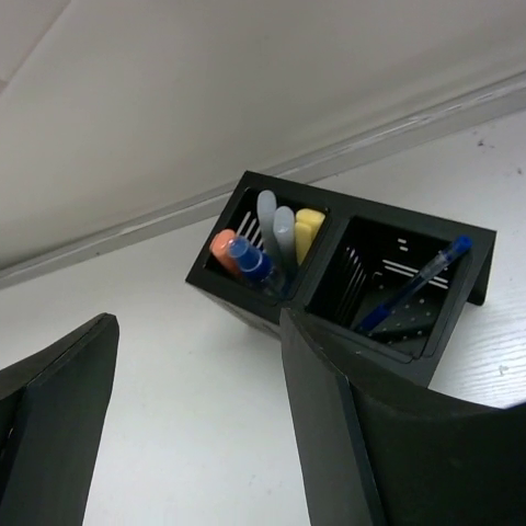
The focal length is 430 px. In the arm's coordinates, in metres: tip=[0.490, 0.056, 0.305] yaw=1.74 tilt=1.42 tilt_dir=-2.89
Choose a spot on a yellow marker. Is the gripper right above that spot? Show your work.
Yellow marker: at (310, 219)
Where the gripper would land: (358, 435)
Gap right in the picture ~ 0.015 m (as if seen from straight overhead; perspective puts the point's pixel left of the landing spot)
Gap up in the picture ~ 0.127 m
Picture right, in the arm's axes = (cos(yaw), sin(yaw)) = (cos(1.74), sin(1.74)) = (-0.168, 0.986)
Picture up, in the arm's axes = (-sin(yaw), cos(yaw)) = (-0.986, -0.168)
Move = gap right * picture right + gap up * picture up = 0.015 * (-0.168, 0.986) + 0.127 * (-0.986, -0.168) = (-0.128, -0.007) m
New position = tip + move = (0.490, 0.056) + (-0.128, -0.007) = (0.362, 0.049) m
Length of the move = sqrt((-0.128)**2 + (-0.007)**2) = 0.128 m
Lined up (within 0.02 m)? 0.128 >= 0.02, so no
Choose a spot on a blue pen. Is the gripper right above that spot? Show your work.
Blue pen: at (460, 246)
Where the gripper would land: (358, 435)
Gap right in the picture ~ 0.100 m
Gap up in the picture ~ 0.076 m
Picture right, in the arm's axes = (cos(yaw), sin(yaw)) = (cos(1.74), sin(1.74)) = (-0.168, 0.986)
Picture up, in the arm's axes = (-sin(yaw), cos(yaw)) = (-0.986, -0.168)
Move = gap right * picture right + gap up * picture up = 0.100 * (-0.168, 0.986) + 0.076 * (-0.986, -0.168) = (-0.092, 0.086) m
New position = tip + move = (0.490, 0.056) + (-0.092, 0.086) = (0.398, 0.142) m
Length of the move = sqrt((-0.092)**2 + 0.086**2) = 0.126 m
Lined up (within 0.02 m)? 0.126 >= 0.02, so no
